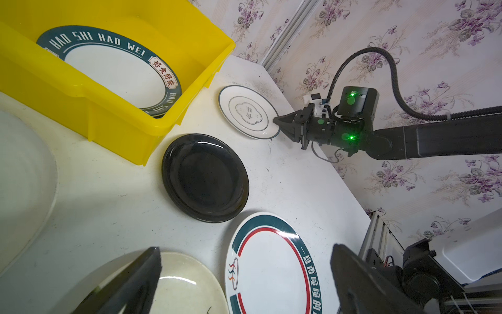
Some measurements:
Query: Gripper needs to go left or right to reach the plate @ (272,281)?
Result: Going by the photo, right.
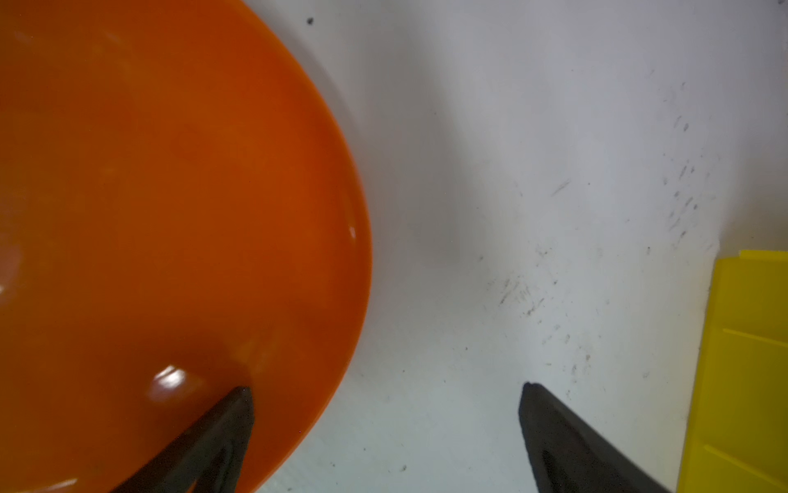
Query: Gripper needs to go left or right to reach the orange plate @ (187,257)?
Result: Going by the photo, left.
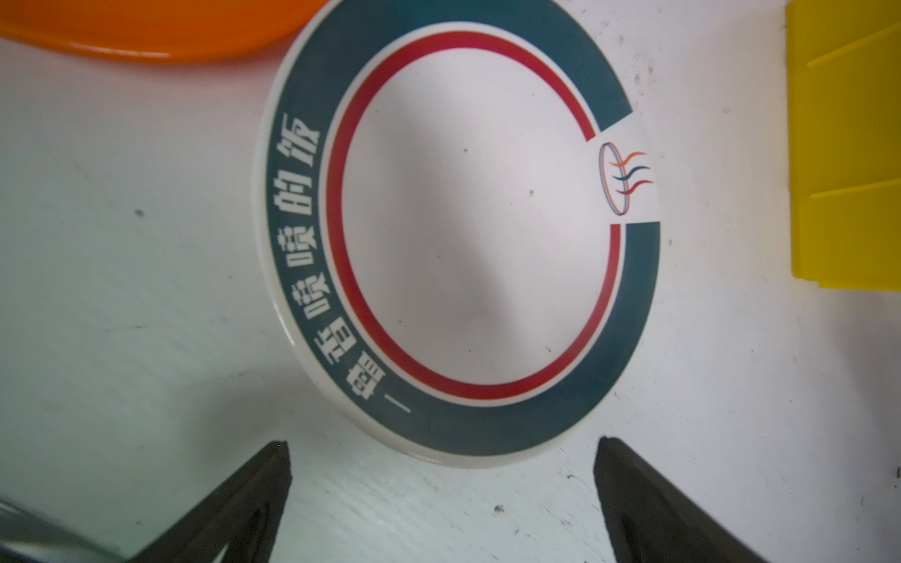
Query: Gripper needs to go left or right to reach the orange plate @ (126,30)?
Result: Going by the photo, left.
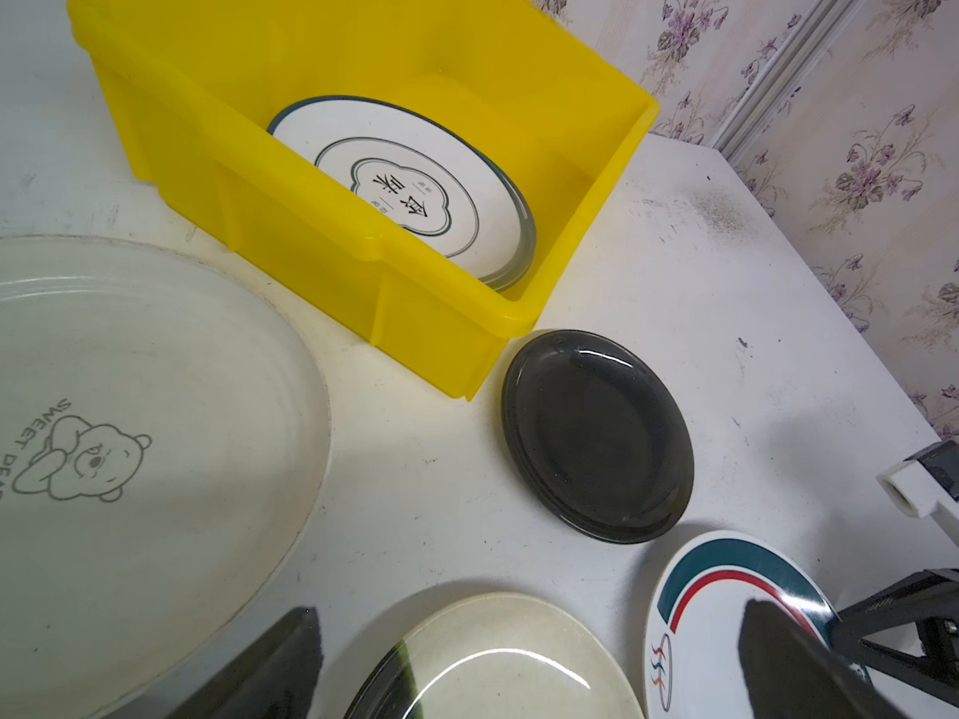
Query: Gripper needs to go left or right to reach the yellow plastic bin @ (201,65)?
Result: Going by the photo, left.
